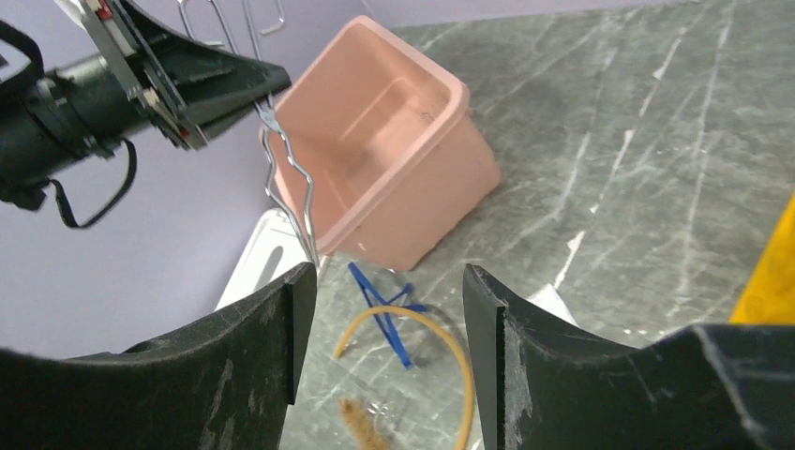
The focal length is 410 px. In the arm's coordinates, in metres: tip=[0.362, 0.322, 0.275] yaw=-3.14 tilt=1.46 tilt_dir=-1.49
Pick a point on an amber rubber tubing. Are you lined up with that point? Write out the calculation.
Amber rubber tubing: pixel (382, 309)
Spot straight below the gripper: (585, 388)
Error right in the picture ≈ -0.183 m
Error up in the picture ≈ 0.095 m
Picture right, in the arm's axes = (cos(yaw), sin(yaw)) = (cos(-3.14), sin(-3.14)) = (-1.000, -0.002)
Picture up, in the arm's axes = (-sin(yaw), cos(yaw)) = (0.002, -1.000)
Move = error right · picture right + error up · picture up = -0.183 · (-1.000, -0.002) + 0.095 · (0.002, -1.000) = (0.183, -0.095) m
Goal = tip + move = (0.362, 0.322) + (0.183, -0.095) = (0.545, 0.227) m
Length of the move = √(0.183² + (-0.095)²) = 0.206 m
Lined up (within 0.02 m)? 0.206 ≥ 0.02, so no
